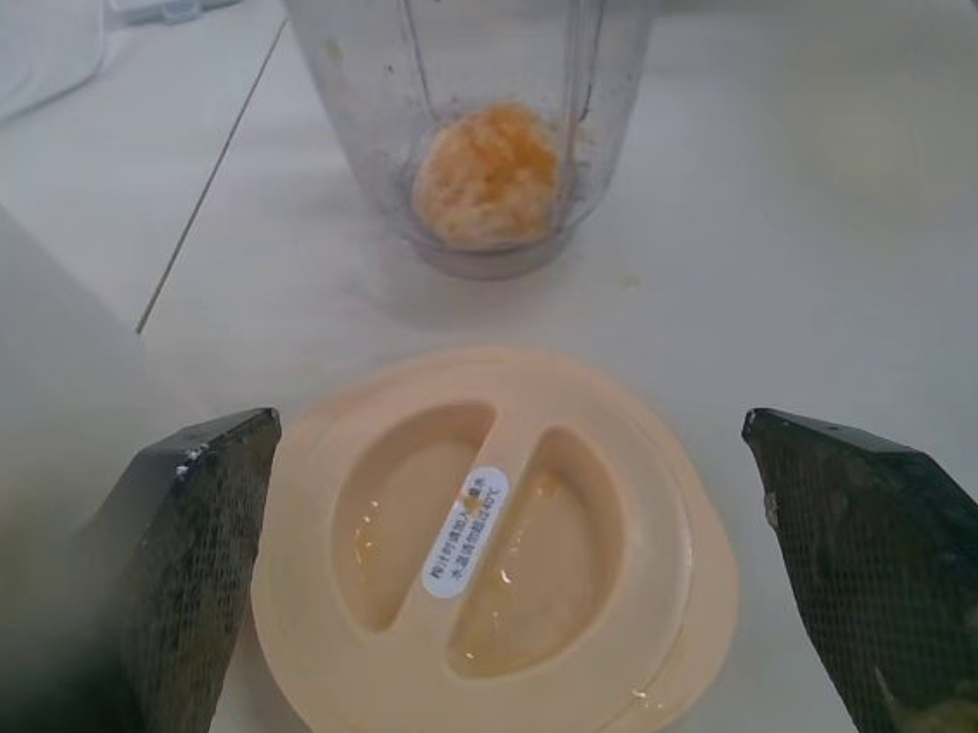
gripper aperture needed for the small white sticker? Reply in plain English.
Around 0.4 in across.
What is the longest measurement of the small white sticker? Reply in plain English.
Around 1.5 in, longest side.
